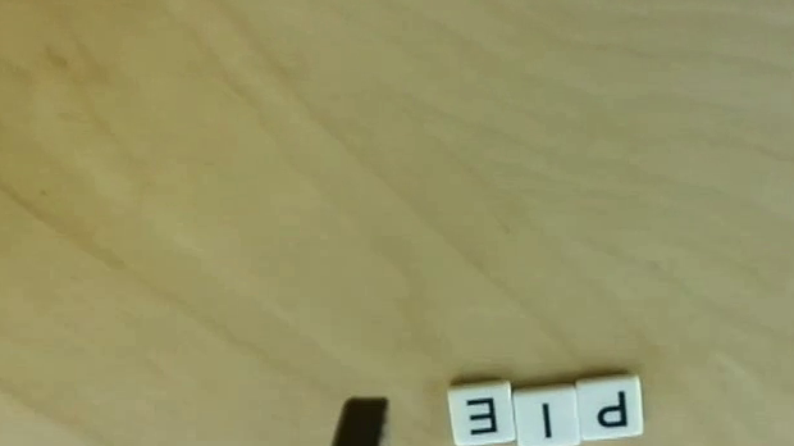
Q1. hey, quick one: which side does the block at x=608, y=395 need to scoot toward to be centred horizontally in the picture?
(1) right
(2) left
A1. 2

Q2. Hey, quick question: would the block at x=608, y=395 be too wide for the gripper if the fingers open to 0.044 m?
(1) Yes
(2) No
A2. 2

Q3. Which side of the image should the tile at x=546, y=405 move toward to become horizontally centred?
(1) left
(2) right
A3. 1

